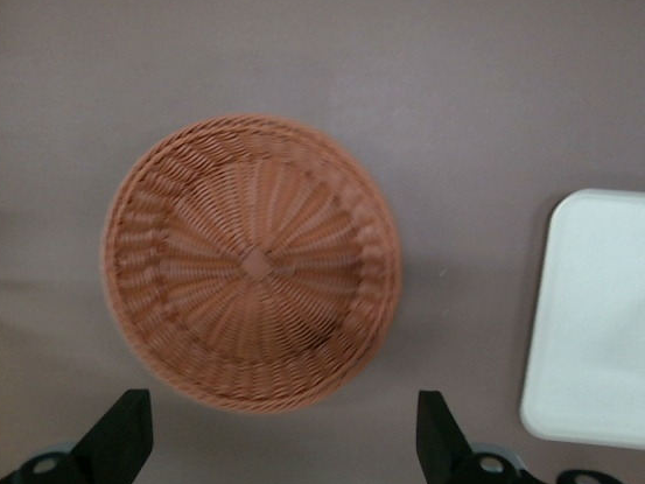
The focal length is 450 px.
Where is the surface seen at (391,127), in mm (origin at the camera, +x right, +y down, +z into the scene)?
(70, -116, 463)

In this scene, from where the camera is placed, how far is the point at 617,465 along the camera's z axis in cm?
49.2

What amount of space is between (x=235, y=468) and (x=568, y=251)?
445mm

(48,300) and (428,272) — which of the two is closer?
(428,272)

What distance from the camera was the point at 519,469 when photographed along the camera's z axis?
4.15 inches

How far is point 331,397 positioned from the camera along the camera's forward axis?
50.6 cm

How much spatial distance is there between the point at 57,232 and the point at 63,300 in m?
0.078

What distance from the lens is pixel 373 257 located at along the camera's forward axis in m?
0.444

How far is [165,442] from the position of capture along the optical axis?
53.0 cm

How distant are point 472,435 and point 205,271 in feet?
1.142

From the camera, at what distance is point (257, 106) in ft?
1.542

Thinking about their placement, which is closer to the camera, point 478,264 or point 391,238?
point 391,238

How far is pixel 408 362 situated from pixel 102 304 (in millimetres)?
352

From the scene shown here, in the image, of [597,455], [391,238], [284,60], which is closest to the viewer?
[391,238]

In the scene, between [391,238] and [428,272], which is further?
[428,272]

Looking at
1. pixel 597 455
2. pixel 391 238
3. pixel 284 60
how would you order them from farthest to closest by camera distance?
pixel 597 455 > pixel 284 60 > pixel 391 238

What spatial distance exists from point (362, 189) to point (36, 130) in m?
0.362

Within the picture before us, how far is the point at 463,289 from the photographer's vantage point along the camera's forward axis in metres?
0.479

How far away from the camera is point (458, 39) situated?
0.447 meters

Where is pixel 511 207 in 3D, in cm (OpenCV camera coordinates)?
(19.4, -3.6, 46.4)

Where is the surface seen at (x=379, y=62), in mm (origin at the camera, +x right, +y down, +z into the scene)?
(57, -179, 455)

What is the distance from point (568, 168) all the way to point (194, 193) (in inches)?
15.08

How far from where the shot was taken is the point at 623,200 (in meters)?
0.452
